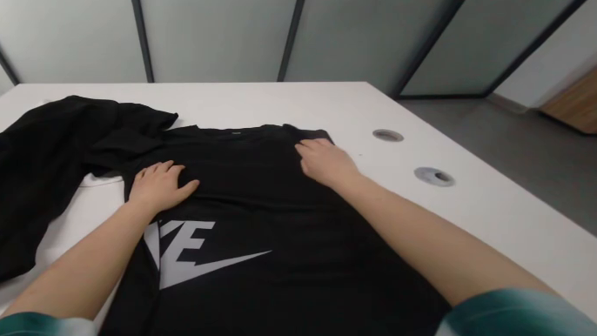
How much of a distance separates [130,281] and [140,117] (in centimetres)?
49.0

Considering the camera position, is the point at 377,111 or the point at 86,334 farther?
the point at 377,111

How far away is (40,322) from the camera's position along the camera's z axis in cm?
19.9

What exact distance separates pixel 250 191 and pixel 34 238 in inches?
13.47

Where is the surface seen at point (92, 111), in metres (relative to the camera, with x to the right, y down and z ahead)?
(-0.490, -0.184, 0.536)

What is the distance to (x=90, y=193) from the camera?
1.293 ft

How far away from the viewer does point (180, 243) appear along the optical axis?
0.375m

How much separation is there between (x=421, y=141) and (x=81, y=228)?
771 mm

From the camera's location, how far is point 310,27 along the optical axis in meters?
1.884

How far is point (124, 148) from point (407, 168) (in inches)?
23.09

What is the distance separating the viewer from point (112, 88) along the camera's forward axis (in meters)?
0.698

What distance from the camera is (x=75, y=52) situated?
55.66 inches

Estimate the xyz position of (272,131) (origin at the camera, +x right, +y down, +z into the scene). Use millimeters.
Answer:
(-63, -119, 661)

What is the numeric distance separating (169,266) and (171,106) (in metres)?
0.533

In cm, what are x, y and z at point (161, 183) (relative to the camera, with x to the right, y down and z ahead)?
(-22.1, 3.5, 40.7)

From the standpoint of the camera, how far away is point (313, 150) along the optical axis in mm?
517

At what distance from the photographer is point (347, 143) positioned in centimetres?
68.8

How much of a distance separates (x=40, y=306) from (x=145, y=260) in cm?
12.7

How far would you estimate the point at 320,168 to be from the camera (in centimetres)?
49.0
